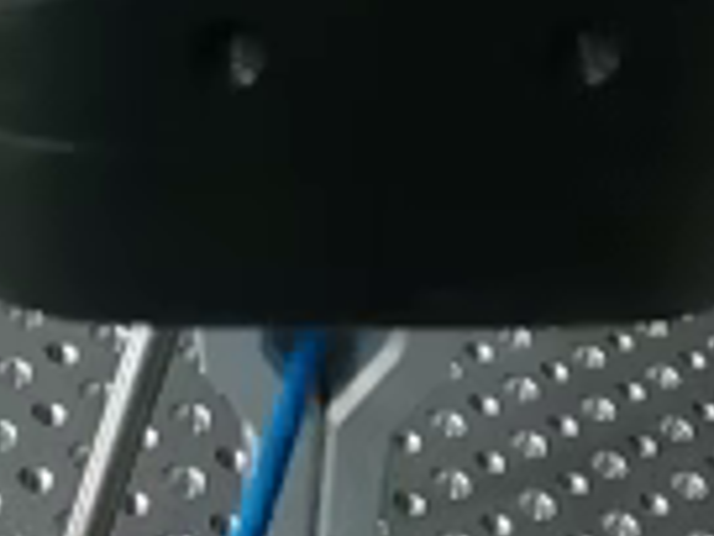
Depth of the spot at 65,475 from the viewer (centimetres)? 31 centimetres.
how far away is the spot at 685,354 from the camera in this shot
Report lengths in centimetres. 43 centimetres.
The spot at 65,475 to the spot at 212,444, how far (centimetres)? 4 centimetres.
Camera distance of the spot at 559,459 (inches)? 15 inches.
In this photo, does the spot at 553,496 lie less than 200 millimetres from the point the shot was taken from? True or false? False.
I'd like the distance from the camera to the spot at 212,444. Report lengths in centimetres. 34 centimetres.
